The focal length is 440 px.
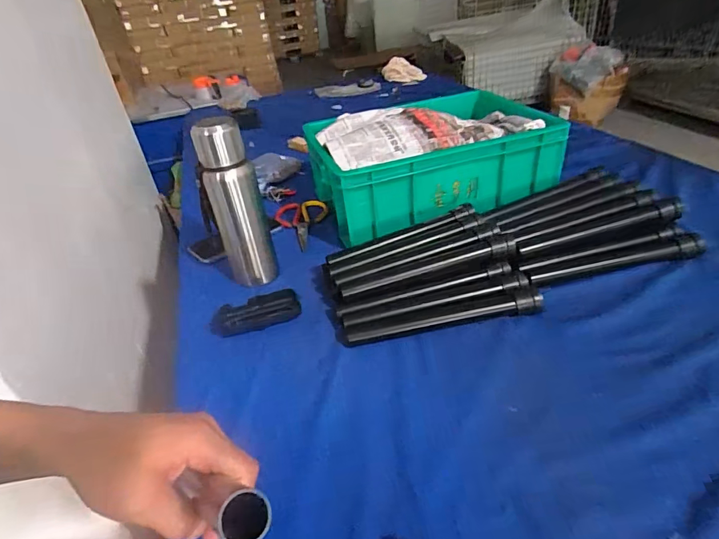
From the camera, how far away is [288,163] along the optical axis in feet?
3.401

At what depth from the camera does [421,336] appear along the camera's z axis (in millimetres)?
543

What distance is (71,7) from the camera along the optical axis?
133.8cm

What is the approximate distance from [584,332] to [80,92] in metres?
1.700

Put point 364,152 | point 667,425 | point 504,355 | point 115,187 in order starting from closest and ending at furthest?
point 667,425
point 504,355
point 364,152
point 115,187

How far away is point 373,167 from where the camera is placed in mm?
648

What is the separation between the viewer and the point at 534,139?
2.283 feet

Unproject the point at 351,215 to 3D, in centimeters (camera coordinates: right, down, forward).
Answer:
(-1.2, -8.6, 69.1)

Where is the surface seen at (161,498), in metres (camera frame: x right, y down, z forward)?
(-0.123, 0.143, 0.272)

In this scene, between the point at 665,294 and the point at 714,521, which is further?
the point at 665,294

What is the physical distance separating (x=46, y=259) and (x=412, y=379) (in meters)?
0.814

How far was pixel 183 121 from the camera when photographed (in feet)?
5.613

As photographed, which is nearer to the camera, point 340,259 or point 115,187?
point 340,259

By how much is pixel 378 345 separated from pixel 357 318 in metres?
0.047

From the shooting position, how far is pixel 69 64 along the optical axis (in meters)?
1.425

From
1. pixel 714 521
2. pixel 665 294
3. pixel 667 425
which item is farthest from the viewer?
pixel 665 294

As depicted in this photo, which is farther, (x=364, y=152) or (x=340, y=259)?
(x=364, y=152)

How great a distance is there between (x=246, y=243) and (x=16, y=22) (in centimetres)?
121.5

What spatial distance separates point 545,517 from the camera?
359mm

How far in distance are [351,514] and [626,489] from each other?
232mm

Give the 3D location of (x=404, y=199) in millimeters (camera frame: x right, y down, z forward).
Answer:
(72, -113, 706)

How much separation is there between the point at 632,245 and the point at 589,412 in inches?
12.06

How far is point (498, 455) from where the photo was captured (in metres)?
0.411
